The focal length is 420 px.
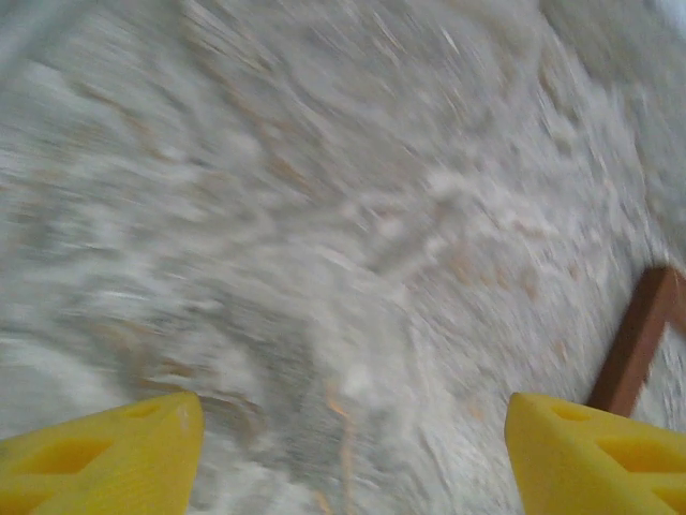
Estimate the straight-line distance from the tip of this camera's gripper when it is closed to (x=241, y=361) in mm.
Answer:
92

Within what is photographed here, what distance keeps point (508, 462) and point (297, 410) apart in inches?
4.54

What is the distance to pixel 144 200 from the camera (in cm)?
16.7

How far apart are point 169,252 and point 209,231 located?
18 mm

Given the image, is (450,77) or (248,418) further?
(450,77)

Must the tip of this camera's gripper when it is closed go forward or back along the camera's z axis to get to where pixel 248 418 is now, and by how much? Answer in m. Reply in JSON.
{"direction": "forward", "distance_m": 0.078}

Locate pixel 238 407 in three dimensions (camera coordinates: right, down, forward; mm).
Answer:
(-45, 61, 171)

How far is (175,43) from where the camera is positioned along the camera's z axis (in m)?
0.178

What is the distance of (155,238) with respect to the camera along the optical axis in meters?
0.167

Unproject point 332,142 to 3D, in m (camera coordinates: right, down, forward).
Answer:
(-0.007, -0.054, 0.198)

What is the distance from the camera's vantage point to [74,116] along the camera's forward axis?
0.162 m

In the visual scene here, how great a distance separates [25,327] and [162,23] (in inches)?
5.23

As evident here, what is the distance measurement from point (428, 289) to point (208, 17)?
6.27 inches

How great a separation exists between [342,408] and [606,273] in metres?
0.178

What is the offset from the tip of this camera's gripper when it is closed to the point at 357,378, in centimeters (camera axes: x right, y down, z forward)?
(0.3, 1.9, 9.6)

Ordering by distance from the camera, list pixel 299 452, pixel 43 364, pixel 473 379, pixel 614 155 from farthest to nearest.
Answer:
1. pixel 614 155
2. pixel 473 379
3. pixel 299 452
4. pixel 43 364

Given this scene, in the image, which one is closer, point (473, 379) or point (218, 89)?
point (218, 89)

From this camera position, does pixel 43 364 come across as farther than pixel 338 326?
No

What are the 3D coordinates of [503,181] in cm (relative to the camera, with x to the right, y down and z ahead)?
(8.5, -4.2, 22.9)

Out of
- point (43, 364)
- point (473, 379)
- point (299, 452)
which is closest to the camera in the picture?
point (43, 364)

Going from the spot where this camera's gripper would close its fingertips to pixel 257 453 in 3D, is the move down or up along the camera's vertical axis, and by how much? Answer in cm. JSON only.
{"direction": "down", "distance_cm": 4.5}

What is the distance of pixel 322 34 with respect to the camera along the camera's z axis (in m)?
0.202

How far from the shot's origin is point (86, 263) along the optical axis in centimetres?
15.8

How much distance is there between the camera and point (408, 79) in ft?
0.708

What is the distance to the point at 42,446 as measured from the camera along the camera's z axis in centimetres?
6.7

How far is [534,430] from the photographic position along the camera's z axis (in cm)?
8.0

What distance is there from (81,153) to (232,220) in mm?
62
